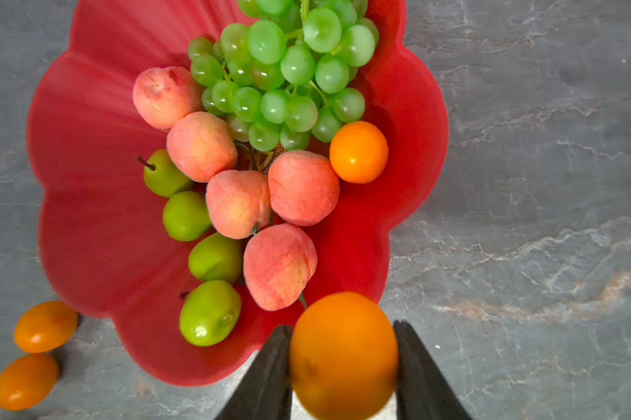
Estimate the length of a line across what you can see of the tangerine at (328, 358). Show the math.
Real size ≈ 3.1 cm
Endpoints: (289, 358), (398, 358)
Apparent size = 398 − 289 = 109 px
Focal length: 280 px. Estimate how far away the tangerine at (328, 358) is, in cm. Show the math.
Depth = focal length × real size ÷ apparent size = 280 × 3.1 ÷ 109 = 8.0 cm
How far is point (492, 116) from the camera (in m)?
0.18
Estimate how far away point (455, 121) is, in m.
0.18
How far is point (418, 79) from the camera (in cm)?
13.8
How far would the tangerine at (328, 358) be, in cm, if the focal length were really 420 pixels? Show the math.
Depth = focal length × real size ÷ apparent size = 420 × 3.1 ÷ 109 = 11.9 cm
